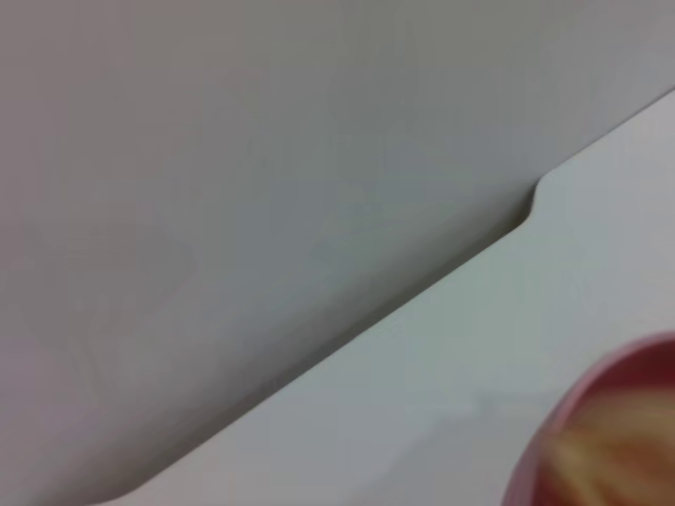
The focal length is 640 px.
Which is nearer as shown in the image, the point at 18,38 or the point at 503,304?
the point at 18,38

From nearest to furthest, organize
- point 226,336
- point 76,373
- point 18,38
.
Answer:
point 18,38 < point 76,373 < point 226,336

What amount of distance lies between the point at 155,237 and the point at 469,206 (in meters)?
0.24

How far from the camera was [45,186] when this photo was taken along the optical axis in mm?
225

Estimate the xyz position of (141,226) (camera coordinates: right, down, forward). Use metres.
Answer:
(-0.077, -0.012, 0.262)

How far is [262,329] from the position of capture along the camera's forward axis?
0.36m

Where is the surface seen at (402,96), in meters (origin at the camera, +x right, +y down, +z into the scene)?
(0.036, -0.080, 0.322)

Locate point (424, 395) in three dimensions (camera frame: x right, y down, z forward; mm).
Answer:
(51, 77, 352)

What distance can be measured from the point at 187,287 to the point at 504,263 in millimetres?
216

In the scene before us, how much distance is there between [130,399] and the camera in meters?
0.32

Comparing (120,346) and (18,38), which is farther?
(120,346)

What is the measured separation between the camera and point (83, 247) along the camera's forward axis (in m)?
0.25

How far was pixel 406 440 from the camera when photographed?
33.4cm

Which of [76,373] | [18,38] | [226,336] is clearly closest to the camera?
[18,38]

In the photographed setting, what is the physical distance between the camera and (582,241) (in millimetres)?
431

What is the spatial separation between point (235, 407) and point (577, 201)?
0.903ft

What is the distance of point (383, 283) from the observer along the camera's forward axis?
41.7 centimetres

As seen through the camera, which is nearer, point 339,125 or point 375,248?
point 339,125

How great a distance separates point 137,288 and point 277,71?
0.363 ft

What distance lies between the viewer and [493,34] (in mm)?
341

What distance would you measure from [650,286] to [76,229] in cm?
33.4

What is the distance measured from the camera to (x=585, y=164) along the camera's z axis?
488 millimetres

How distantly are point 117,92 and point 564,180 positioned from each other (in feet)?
1.16
